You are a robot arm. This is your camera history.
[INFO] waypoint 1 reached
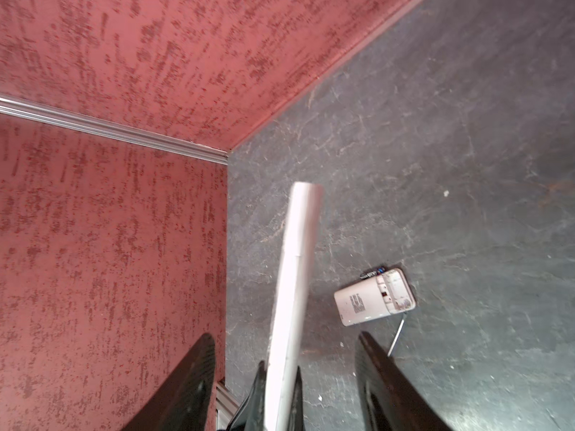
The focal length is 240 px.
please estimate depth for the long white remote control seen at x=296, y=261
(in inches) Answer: 5.2 in.
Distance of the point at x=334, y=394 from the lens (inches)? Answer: 17.3 in.
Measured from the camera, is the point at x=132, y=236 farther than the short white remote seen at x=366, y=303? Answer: Yes.
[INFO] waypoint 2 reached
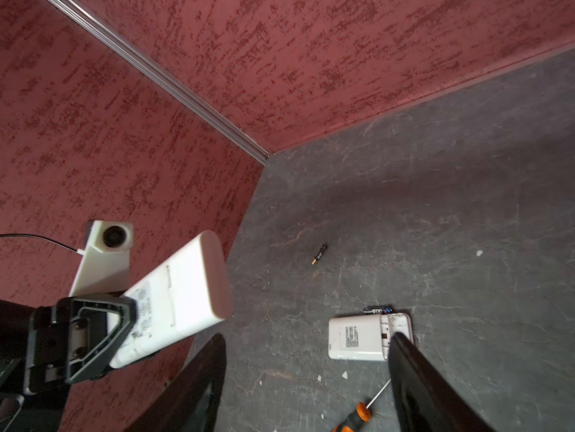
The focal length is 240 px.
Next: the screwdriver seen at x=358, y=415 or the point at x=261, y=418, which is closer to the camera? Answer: The screwdriver seen at x=358, y=415.
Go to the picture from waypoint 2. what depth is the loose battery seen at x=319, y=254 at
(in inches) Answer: 19.0 in.
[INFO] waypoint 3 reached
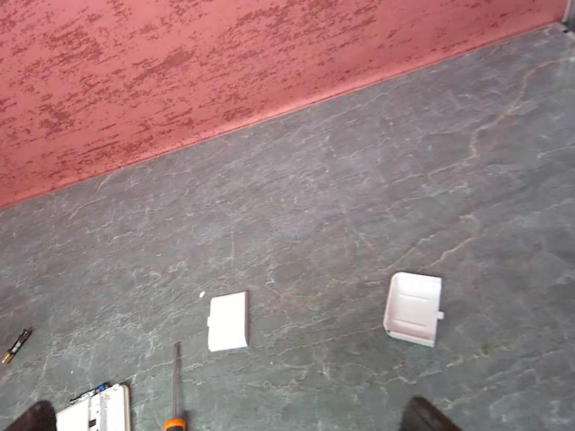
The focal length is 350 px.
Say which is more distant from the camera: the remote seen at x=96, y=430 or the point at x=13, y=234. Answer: The point at x=13, y=234.
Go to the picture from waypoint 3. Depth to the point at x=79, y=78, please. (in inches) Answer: 20.3 in.
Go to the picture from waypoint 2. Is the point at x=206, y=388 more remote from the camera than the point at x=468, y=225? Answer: No.
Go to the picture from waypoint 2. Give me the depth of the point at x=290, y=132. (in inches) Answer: 30.0 in.
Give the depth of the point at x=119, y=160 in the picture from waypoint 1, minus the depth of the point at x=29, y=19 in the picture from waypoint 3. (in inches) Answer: 10.4 in.
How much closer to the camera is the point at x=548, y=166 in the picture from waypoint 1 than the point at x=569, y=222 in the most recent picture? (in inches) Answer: 3.4 in.
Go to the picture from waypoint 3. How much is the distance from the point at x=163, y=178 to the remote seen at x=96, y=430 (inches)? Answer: 13.7 in.
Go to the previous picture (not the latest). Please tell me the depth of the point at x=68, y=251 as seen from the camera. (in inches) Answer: 24.2 in.
